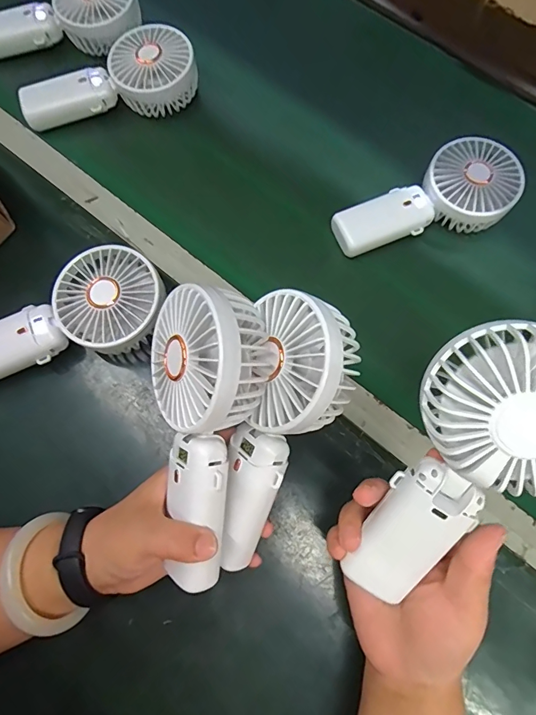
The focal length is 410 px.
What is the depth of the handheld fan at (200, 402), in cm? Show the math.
Edges: (234, 292), (176, 585)
Real span ≈ 18.2 cm
Span in pixels = sqrt((234 - 176)^2 + (585 - 292)^2) = 299 px
Depth = focal length * real span / span in pixels = 410 * 18.2 / 299 = 25.0 cm
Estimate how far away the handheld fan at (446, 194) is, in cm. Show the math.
Edges: (347, 257), (513, 153)
Real span ≈ 19.3 cm
Span in pixels = sqrt((513 - 347)^2 + (257 - 153)^2) = 196 px
Depth = focal length * real span / span in pixels = 410 * 19.3 / 196 = 40.4 cm
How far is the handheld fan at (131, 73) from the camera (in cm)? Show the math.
Edges: (21, 107), (195, 59)
Real span ≈ 19.6 cm
Span in pixels = sqrt((195 - 21)^2 + (107 - 59)^2) = 180 px
Depth = focal length * real span / span in pixels = 410 * 19.6 / 180 = 44.6 cm
